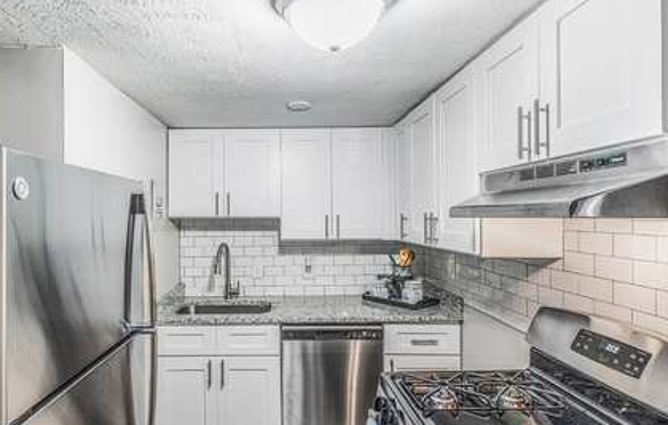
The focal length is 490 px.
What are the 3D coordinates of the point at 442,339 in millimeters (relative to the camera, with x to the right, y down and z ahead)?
(638, 773, 3080)

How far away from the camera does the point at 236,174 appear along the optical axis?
3.53 m

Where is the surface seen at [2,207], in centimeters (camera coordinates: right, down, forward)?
(-60, -1, 82)

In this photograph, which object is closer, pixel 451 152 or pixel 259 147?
pixel 451 152

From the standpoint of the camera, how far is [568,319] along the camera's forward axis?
1.84 m

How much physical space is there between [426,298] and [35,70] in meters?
2.64

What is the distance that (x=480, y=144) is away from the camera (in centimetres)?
209

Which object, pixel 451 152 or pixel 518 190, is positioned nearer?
pixel 518 190

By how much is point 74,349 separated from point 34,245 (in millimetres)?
301

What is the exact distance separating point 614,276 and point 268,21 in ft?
4.68

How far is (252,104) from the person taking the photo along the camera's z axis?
9.32ft

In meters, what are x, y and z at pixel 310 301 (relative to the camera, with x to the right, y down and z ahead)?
(-0.19, 0.65, 3.56)

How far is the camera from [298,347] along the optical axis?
9.87 feet

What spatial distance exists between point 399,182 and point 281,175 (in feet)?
2.77

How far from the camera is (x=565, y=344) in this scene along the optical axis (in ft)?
5.95

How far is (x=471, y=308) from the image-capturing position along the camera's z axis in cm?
298

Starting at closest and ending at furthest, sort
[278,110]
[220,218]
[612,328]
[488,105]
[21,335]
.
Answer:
[21,335]
[612,328]
[488,105]
[278,110]
[220,218]

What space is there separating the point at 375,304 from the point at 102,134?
2.09 m

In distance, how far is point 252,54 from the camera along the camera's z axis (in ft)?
6.45

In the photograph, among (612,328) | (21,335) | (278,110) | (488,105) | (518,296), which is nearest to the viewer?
(21,335)

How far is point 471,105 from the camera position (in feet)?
7.21

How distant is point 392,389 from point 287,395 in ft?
4.55

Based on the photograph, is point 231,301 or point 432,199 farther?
point 231,301
